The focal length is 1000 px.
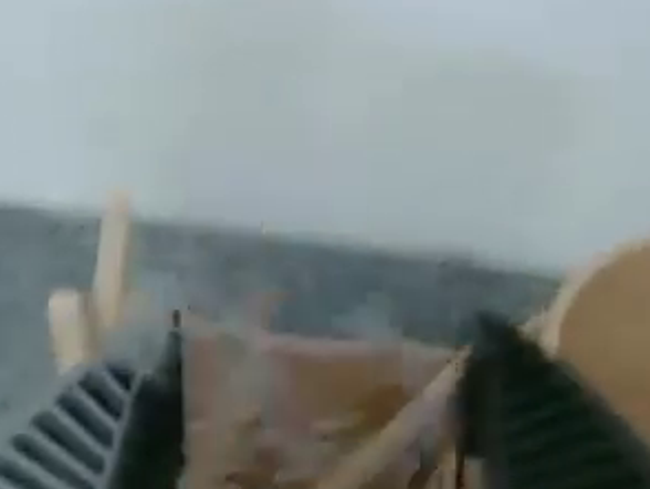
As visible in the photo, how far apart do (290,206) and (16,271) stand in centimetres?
11.0

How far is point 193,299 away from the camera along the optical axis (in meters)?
0.388

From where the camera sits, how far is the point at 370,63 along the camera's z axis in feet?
1.125

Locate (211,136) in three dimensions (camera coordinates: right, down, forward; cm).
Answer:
(-4.2, -4.0, 36.1)

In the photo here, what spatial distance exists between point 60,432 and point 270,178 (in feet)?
0.936

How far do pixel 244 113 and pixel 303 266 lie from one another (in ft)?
0.281

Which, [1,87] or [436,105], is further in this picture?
[436,105]

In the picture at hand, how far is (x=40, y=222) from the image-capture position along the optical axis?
1.253ft

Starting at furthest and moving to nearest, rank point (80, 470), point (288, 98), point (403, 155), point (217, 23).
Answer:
point (403, 155), point (288, 98), point (217, 23), point (80, 470)

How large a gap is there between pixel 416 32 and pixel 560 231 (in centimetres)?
13.4

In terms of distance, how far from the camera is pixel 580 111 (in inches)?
14.72

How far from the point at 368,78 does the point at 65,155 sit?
113mm

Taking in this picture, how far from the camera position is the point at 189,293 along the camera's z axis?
388mm

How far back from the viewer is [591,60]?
13.93 inches

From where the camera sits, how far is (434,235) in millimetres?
428

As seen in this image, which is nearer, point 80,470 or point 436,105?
point 80,470

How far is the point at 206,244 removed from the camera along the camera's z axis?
1.327 ft

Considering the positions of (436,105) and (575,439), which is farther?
(436,105)

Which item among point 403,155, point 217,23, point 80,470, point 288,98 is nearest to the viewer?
point 80,470

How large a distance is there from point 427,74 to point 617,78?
0.069m

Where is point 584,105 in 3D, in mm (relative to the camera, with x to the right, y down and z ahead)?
(95, -51, 371)

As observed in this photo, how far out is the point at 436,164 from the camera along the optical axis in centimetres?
39.6

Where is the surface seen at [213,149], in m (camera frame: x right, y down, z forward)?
(-0.041, -0.035, 0.366)
